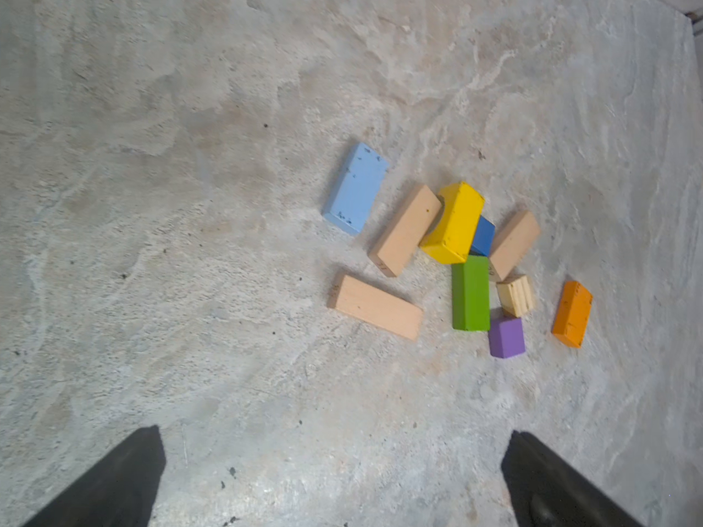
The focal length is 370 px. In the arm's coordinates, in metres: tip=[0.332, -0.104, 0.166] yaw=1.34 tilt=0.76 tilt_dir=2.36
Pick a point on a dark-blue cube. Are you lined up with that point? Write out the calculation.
Dark-blue cube: pixel (486, 230)
Going straight down, the gripper lands at: (215, 361)
Gap right in the image ~ 0.228 m
Gap up in the image ~ 0.092 m
Image right, in the arm's axes = (cos(yaw), sin(yaw)) = (cos(1.34), sin(1.34)) = (0.229, 0.973)
Image up, in the arm's axes = (-sin(yaw), cos(yaw)) = (-0.973, 0.229)
Move = gap right * image right + gap up * image up = 0.228 * (0.229, 0.973) + 0.092 * (-0.973, 0.229) = (-0.037, 0.243) m
Target = tip + move = (0.332, -0.104) + (-0.037, 0.243) = (0.295, 0.139) m
Length of the move = sqrt((-0.037)**2 + 0.243**2) = 0.246 m
Lined up (within 0.02 m)? 0.246 >= 0.02, so no
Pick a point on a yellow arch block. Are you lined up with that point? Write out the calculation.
Yellow arch block: pixel (446, 244)
Going straight down, the gripper lands at: (215, 361)
Gap right in the image ~ 0.167 m
Gap up in the image ~ 0.075 m
Image right, in the arm's axes = (cos(yaw), sin(yaw)) = (cos(1.34), sin(1.34)) = (0.229, 0.973)
Image up, in the arm's axes = (-sin(yaw), cos(yaw)) = (-0.973, 0.229)
Move = gap right * image right + gap up * image up = 0.167 * (0.229, 0.973) + 0.075 * (-0.973, 0.229) = (-0.035, 0.180) m
Target = tip + move = (0.332, -0.104) + (-0.035, 0.180) = (0.297, 0.076) m
Length of the move = sqrt((-0.035)**2 + 0.180**2) = 0.183 m
Lined up (within 0.02 m)? 0.183 >= 0.02, so no
